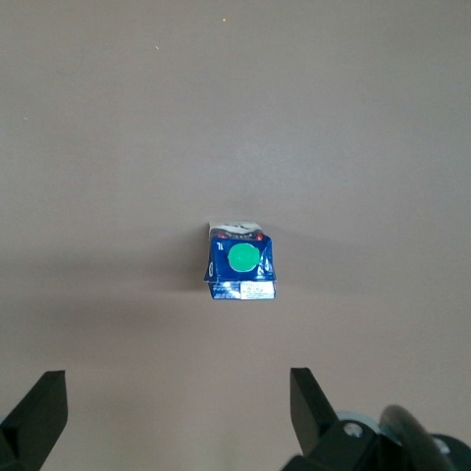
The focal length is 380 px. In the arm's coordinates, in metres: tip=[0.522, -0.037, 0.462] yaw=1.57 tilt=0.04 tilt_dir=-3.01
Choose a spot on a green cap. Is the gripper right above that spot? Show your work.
Green cap: pixel (243, 257)
Spot straight below the gripper: (196, 252)
Gap right in the image ~ 0.057 m
Gap up in the image ~ 0.016 m
Image right, in the arm's axes = (cos(yaw), sin(yaw)) = (cos(1.57), sin(1.57)) = (0.001, 1.000)
Image up, in the arm's axes = (-sin(yaw), cos(yaw)) = (-1.000, 0.001)
Move = gap right * image right + gap up * image up = 0.057 * (0.001, 1.000) + 0.016 * (-1.000, 0.001) = (-0.016, 0.057) m
Target = tip + move = (0.522, -0.037) + (-0.016, 0.057) = (0.506, 0.020) m
Length of the move = sqrt((-0.016)**2 + 0.057**2) = 0.059 m
Lined up (within 0.02 m)? 0.059 >= 0.02, so no
